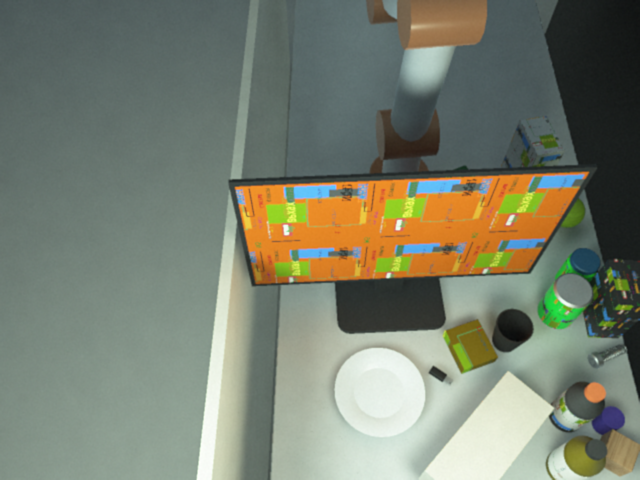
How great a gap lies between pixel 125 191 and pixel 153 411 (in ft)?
2.749

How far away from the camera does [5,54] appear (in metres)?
2.603

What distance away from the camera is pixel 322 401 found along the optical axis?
1.145m

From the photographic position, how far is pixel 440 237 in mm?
1061

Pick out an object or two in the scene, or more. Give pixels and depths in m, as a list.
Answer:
- plate [379,392]: 1.149 m
- can [565,301]: 1.128 m

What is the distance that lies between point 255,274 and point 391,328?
29.5cm

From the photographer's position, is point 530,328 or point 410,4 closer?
point 410,4

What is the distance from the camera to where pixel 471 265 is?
1.157m

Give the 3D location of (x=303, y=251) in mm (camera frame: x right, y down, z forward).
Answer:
(-30, 21, 1080)

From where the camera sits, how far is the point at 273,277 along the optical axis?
3.806ft

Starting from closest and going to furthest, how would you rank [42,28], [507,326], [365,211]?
[365,211], [507,326], [42,28]

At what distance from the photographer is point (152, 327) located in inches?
76.83

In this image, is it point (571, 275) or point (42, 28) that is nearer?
point (571, 275)

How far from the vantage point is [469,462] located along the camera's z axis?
1005mm

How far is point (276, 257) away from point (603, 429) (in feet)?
2.187

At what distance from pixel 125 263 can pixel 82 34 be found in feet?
3.980

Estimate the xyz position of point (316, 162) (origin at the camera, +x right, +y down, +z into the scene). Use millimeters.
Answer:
(-8, -185, 1438)

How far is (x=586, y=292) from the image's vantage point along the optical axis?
3.731ft
